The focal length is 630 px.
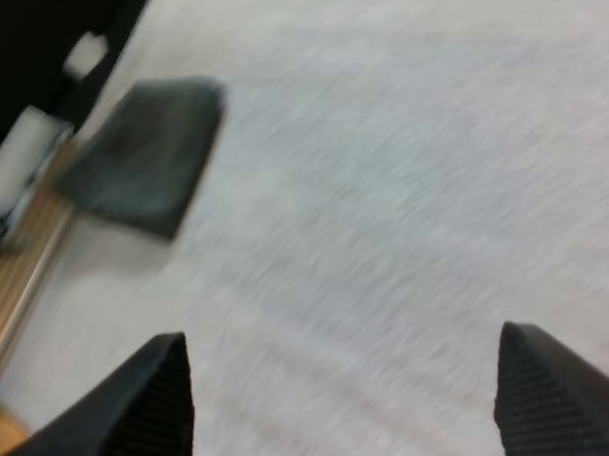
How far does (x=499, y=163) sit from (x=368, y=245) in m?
0.105

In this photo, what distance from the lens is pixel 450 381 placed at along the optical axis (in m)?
0.383

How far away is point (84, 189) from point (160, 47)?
0.190 meters

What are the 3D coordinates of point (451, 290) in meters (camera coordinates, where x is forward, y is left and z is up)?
(0.406, -0.095, -0.040)

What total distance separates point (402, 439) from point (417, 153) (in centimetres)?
20.0

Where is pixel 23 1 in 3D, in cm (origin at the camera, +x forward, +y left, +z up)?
(74.8, 32.9, 26.6)

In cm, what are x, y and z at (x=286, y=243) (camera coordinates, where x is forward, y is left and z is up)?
(49.4, 1.4, -1.2)

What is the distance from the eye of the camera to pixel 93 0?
0.790m

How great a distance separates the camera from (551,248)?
15.09 inches

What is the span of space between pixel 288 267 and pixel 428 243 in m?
0.112

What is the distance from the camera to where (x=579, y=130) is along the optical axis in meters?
0.404

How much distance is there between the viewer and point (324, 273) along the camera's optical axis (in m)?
0.464

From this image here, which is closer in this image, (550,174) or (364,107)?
(550,174)

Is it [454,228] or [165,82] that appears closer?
[454,228]

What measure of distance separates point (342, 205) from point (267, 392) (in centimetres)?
14.8

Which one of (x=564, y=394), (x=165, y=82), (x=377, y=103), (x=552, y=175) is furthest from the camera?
(x=165, y=82)

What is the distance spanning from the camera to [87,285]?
23.69 inches

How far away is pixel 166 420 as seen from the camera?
103 millimetres

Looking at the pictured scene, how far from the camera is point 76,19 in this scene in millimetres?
787

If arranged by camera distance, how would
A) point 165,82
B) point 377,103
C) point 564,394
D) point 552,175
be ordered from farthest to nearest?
1. point 165,82
2. point 377,103
3. point 552,175
4. point 564,394

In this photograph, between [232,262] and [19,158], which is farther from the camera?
[19,158]

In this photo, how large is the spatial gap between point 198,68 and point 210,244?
0.208m

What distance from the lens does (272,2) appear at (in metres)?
0.625
